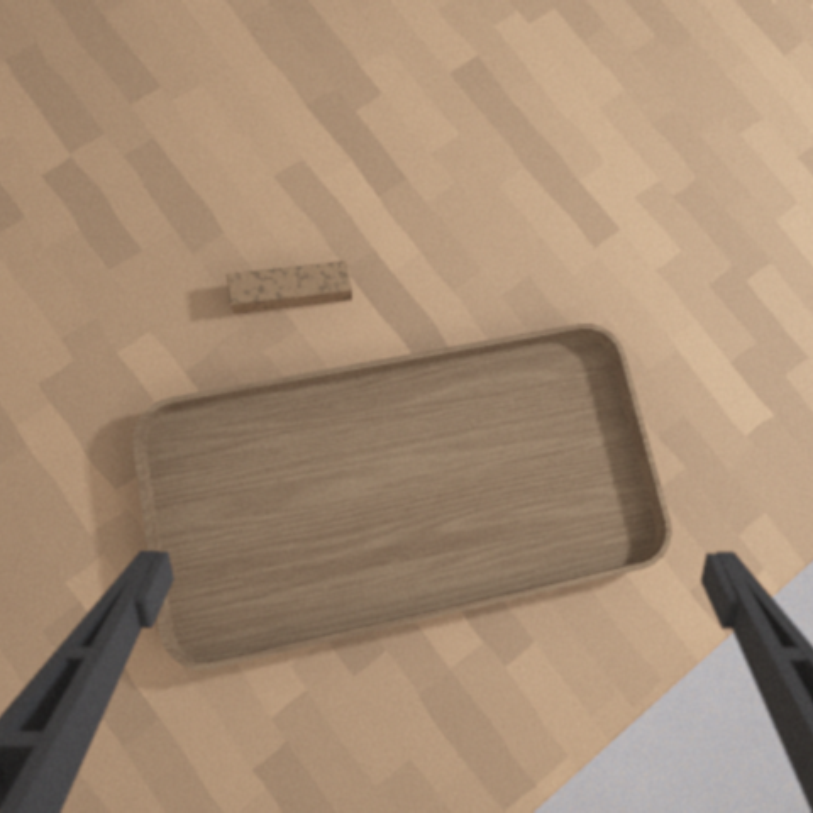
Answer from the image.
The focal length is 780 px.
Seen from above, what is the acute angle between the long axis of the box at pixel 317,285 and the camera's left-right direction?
Approx. 9 degrees.
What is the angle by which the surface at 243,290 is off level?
Approx. 0 degrees.
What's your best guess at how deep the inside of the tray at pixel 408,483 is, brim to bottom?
Approx. 0.5 in.
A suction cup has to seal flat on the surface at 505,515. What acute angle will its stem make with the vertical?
Approx. 0 degrees.
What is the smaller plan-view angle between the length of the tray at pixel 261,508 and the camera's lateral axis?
Approx. 12 degrees.
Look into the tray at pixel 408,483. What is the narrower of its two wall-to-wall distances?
Approx. 4.6 in.
